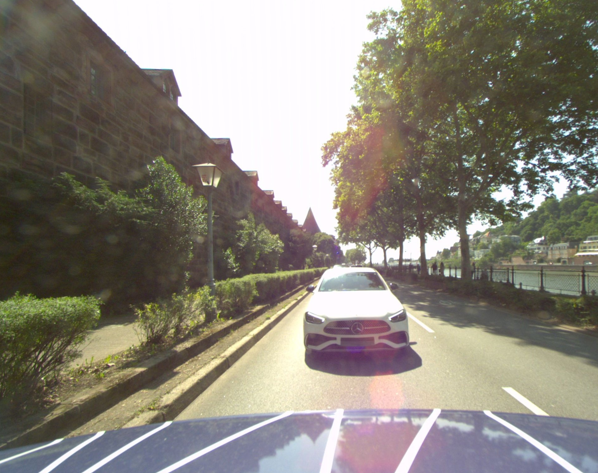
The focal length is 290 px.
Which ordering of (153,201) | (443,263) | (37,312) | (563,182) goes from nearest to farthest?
(37,312)
(153,201)
(563,182)
(443,263)

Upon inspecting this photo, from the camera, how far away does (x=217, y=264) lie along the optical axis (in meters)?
16.7

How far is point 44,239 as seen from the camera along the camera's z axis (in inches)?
302

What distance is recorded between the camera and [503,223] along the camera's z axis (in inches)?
1019

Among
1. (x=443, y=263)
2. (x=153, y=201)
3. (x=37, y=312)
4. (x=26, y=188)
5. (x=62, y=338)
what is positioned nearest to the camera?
(x=62, y=338)

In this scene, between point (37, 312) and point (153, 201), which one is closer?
point (37, 312)

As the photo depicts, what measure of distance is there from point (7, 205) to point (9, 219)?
1029 millimetres

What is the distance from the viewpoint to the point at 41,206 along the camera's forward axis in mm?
8093

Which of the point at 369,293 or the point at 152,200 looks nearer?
the point at 369,293

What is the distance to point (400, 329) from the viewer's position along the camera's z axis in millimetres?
4355

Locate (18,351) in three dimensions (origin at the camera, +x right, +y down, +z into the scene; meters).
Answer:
(-2.09, 0.89, 2.43)

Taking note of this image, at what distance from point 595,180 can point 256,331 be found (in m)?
20.8

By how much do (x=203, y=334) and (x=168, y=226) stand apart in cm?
608

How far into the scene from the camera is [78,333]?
2913 millimetres

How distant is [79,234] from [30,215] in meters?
0.90

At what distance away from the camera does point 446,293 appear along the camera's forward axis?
14.5m

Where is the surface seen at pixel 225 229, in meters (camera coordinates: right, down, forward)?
(-4.75, -0.38, 20.60)

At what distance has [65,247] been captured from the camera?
783 cm

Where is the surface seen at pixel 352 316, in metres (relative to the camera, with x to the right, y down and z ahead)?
(0.91, 1.30, 4.50)

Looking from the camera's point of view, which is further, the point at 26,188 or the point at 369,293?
the point at 26,188

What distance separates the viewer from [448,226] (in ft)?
126

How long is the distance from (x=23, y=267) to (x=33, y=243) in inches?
23.2

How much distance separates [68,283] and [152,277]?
2328 mm
